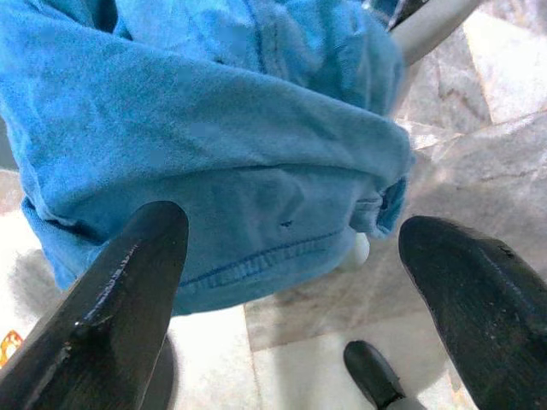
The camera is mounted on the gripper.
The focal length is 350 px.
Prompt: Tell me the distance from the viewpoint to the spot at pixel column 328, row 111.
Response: Maybe 12.1 centimetres.

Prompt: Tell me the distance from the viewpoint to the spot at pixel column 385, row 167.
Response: Maybe 16.2 centimetres.

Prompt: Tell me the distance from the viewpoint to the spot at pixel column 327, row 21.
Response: Maybe 12.3 centimetres.

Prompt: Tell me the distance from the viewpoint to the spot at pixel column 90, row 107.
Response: Maybe 9.8 centimetres.

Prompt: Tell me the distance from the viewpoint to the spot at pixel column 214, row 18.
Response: Maybe 10.9 centimetres.

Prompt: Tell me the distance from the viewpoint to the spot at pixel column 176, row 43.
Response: Maybe 10.9 centimetres.

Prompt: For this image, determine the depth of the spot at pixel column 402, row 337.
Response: 64.5 centimetres from the camera.

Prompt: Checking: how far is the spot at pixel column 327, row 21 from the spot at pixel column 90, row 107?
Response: 8.4 centimetres

